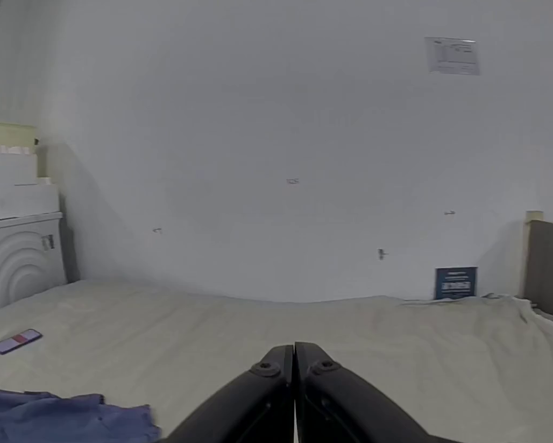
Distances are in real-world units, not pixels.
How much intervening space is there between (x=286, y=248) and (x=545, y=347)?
37.92 inches

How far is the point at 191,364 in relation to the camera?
70.2cm

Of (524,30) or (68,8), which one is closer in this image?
(524,30)

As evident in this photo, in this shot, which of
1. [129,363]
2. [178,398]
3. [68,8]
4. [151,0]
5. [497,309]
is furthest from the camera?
[68,8]

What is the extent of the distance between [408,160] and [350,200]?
27.3 centimetres

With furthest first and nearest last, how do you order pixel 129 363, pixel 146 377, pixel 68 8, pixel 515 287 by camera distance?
1. pixel 68 8
2. pixel 515 287
3. pixel 129 363
4. pixel 146 377

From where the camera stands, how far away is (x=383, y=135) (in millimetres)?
1086

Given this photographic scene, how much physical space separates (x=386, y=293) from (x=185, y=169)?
3.245ft

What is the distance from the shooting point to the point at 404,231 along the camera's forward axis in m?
1.104

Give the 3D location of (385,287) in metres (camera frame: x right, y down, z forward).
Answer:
(0.430, 0.263, 1.141)

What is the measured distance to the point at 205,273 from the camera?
4.332ft

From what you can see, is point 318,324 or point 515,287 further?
point 515,287

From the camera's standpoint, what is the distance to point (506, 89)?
93.2 cm

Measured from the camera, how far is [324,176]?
45.55 inches

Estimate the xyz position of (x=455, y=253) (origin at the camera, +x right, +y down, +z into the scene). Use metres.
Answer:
(0.701, 0.129, 1.060)

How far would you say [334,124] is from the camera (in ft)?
3.690

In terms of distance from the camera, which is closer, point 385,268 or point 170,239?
point 385,268

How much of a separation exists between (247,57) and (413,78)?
688mm

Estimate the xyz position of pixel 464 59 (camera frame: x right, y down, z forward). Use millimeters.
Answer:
(751, -658, 964)

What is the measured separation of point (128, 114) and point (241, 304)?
1.048m

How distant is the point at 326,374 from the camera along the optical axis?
81 millimetres

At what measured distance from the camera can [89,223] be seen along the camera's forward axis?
1.479 m

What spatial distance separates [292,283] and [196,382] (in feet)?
2.179
